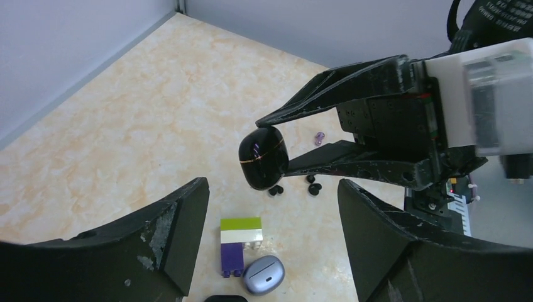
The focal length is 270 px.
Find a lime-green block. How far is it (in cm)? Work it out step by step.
Position in the image: (230, 223)
Edge pixels: (220, 224), (260, 223)
Span in pixels = sqrt((260 - 220)^2 + (224 - 223)^2) = 40 px
Physical span: about 6.2 cm
Depth = focal length * physical span / span in pixels = 270 * 6.2 / 40 = 41.9 cm
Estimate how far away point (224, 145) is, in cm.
54.5
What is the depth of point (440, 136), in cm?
17.4
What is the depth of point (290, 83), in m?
0.691
